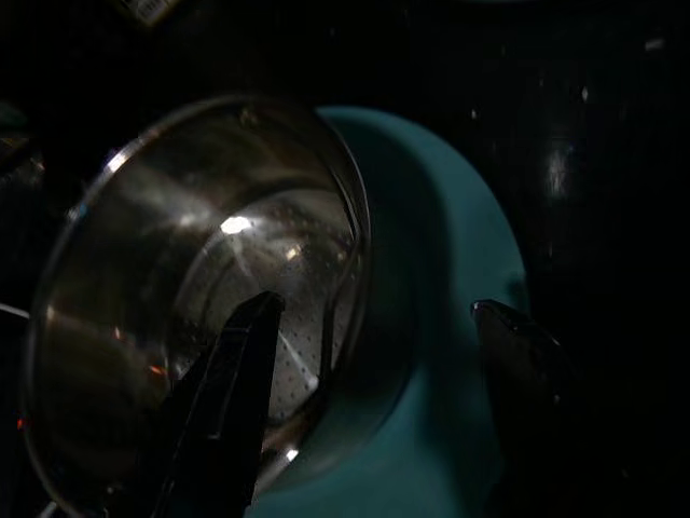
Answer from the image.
[request] Please report the distance between the lens and the point at column 32, row 350. In meters, please. Round it.
[reply] 0.16 m
[request] Is the strainer seen at column 193, row 281 in excess of 0.098 m from the lens? Answer yes or no.
[reply] yes
[request] What's the distance between the point at column 302, row 256 and the strainer seen at column 193, row 281 in meters? Round it.
[reply] 0.05 m
[request] Could you estimate how far the point at column 85, row 321 is from the camera in meters? Round it.
[reply] 0.17 m
[request] Range to the point at column 302, row 256 in meters? Round it.
[reply] 0.17 m
[request] distance from camera to the point at column 17, row 209 in meters? Round it.
[reply] 0.32 m
[request] Find the distance between the point at column 435, row 198 and the point at column 32, row 350. In meters, please. Round it.
[reply] 0.16 m
[request] How far away from the viewer does the point at column 146, row 394 sit in meters? Round it.
[reply] 0.17 m
